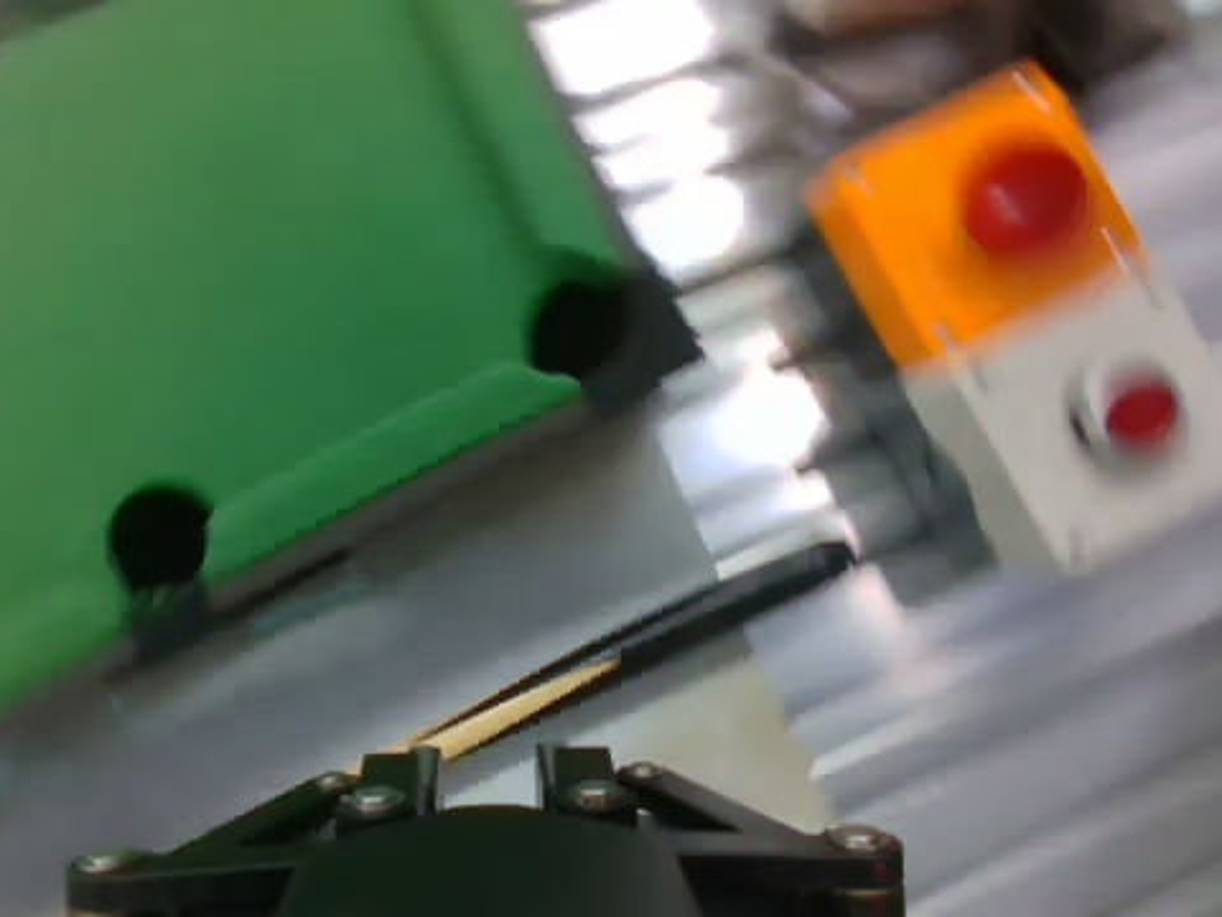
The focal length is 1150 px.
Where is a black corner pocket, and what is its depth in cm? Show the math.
Location: (161, 518)
Endpoints: (160, 485), (160, 587)
Apparent span = 587 - 485 = 102 px
Physical span: about 3.2 cm
Distance from the camera = focal length * physical span / apparent span = 1150 * 3.2 / 102 = 36.1 cm
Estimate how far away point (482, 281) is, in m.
0.37
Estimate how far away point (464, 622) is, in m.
0.41
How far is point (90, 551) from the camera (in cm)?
36.3
